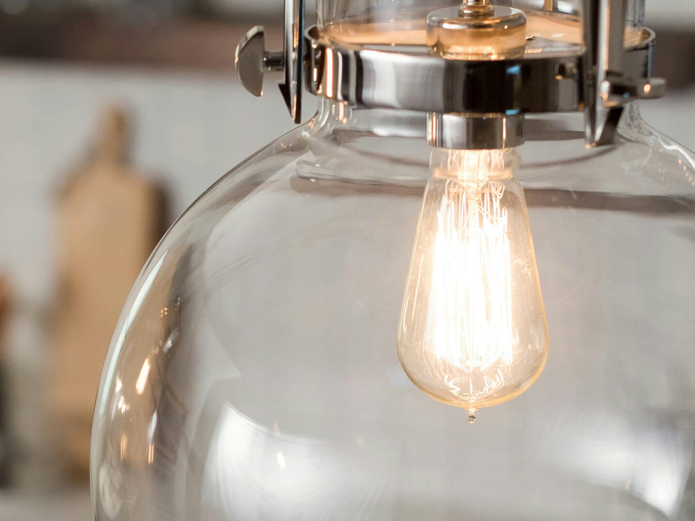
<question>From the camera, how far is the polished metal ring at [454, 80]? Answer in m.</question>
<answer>Around 0.608 meters</answer>
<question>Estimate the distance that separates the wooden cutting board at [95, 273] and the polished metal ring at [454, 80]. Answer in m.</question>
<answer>Around 1.158 meters</answer>
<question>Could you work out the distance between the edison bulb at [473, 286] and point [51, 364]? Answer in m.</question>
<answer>Around 1.202 meters</answer>
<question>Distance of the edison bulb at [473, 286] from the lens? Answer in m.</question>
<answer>Around 0.659 meters</answer>
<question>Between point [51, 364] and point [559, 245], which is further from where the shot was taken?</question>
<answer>Point [51, 364]</answer>
